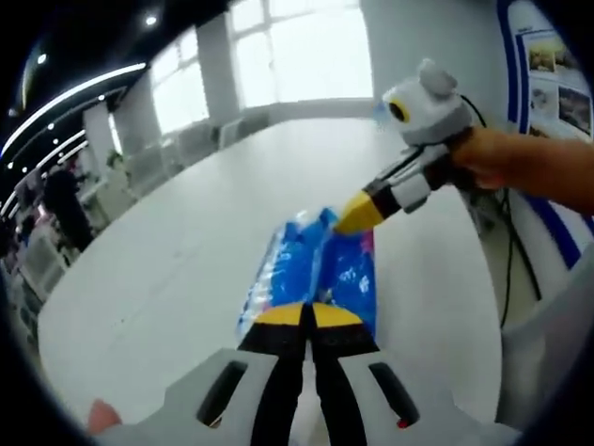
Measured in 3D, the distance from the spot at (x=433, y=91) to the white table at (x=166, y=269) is 502 mm.
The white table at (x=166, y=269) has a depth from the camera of 345 mm.
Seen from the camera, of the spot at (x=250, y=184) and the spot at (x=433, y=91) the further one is the spot at (x=250, y=184).
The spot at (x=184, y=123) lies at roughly 2913 mm from the camera.
